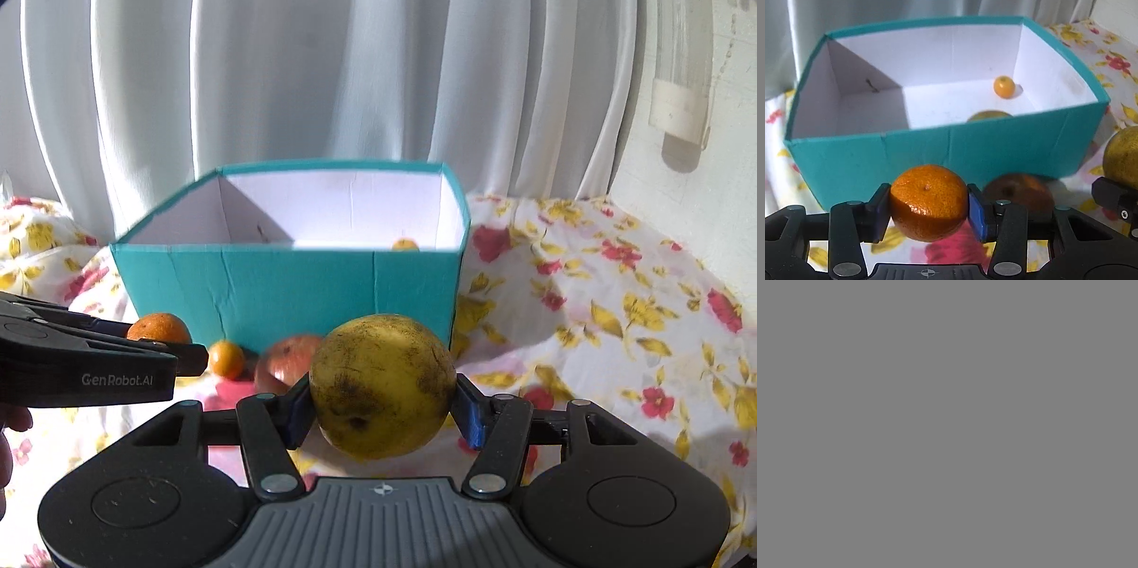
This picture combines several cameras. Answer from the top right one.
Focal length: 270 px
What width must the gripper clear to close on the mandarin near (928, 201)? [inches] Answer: 1.4 in, roughly.
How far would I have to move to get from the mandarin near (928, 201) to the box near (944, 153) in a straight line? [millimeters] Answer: ~94 mm
